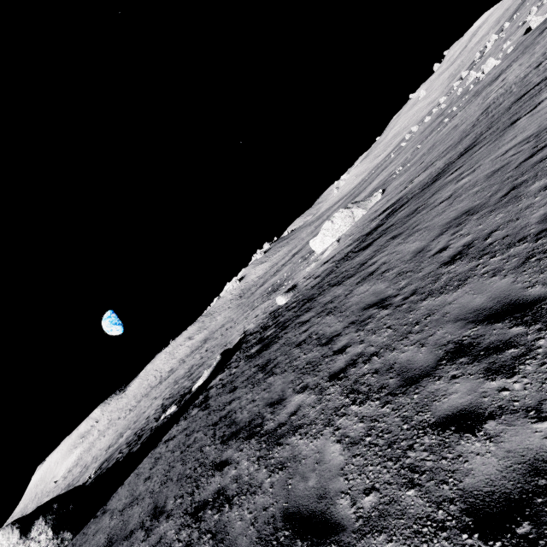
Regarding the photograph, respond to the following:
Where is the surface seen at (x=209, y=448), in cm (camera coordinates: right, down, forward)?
(-195, 535, 837)

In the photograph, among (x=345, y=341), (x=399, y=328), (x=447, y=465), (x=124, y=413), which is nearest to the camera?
(x=447, y=465)

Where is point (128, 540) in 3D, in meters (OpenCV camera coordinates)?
(-3.74, 6.90, 7.07)

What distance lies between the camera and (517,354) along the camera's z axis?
3480mm

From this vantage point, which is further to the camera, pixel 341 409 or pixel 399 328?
pixel 399 328

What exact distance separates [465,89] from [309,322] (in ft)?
195

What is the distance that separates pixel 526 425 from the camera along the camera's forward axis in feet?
9.10

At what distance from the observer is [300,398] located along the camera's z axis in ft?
22.4

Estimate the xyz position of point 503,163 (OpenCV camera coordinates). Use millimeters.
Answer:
(8113, -3868, 9633)

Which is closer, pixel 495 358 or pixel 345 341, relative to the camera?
pixel 495 358

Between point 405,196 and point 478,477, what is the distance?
19721 millimetres

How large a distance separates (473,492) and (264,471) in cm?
390

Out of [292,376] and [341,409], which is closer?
[341,409]

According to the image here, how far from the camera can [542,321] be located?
3.59 metres

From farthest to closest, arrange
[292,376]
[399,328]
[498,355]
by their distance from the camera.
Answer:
[292,376], [399,328], [498,355]

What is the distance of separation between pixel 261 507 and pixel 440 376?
3.65 meters

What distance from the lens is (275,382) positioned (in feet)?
29.6

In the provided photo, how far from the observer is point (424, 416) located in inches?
148

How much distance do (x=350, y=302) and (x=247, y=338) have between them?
1475 cm

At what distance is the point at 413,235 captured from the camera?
10.9 m

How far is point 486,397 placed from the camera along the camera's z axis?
331cm

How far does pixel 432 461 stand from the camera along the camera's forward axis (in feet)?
10.4

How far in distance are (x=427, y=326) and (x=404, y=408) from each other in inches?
74.7
